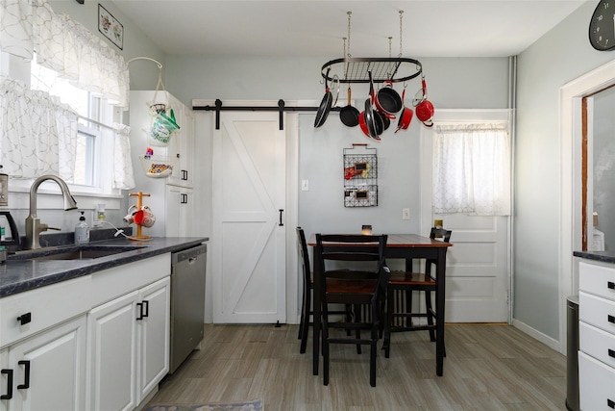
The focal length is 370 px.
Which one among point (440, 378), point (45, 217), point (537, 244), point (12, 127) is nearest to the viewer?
point (12, 127)

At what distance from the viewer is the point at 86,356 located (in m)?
1.46

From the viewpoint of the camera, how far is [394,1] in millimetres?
2742

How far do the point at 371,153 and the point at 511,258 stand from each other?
1762mm

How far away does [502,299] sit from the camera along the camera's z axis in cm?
375

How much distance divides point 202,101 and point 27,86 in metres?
1.91

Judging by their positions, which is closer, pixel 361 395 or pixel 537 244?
pixel 361 395

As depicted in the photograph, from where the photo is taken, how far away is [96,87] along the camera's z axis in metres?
2.40

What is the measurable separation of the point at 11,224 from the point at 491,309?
3.95 meters

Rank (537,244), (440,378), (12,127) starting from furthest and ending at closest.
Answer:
(537,244), (440,378), (12,127)

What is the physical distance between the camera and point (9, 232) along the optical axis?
6.08 ft

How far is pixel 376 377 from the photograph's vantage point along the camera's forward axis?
2494 mm

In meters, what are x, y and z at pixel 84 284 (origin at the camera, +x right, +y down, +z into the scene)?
(-0.86, 0.30, 1.42)

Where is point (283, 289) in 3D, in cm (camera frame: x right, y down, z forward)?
(-23, 83, 369)

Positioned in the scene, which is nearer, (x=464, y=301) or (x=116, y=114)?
(x=116, y=114)

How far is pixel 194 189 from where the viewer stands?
3.74 m

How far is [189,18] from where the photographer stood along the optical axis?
9.93 feet

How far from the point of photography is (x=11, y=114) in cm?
178

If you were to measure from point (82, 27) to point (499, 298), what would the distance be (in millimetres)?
4188

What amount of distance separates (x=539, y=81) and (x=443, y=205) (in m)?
1.39

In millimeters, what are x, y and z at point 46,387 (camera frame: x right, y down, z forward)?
(-861, 599, 1222)

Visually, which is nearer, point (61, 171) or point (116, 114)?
point (61, 171)

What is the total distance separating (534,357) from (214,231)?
9.76 feet
